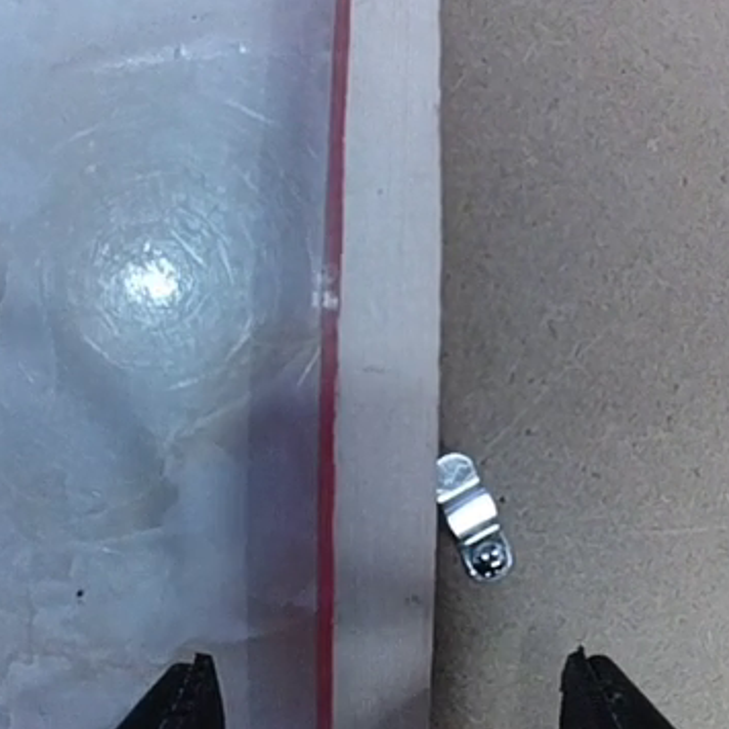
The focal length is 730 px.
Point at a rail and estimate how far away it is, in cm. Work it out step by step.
Position in the image: (392, 252)
Endpoints: (337, 334), (439, 337)
Size in the image = sqrt((439 - 337)^2 + (337 - 334)^2) = 102 px
True size: about 1.4 cm
Depth = focal length * true size / size in the image = 730 * 1.4 / 102 = 10.0 cm
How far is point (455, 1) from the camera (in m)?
0.125
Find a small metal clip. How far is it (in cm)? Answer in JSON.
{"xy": [469, 517], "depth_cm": 11.8}
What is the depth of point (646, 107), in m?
0.131
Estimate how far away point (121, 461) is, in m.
0.115
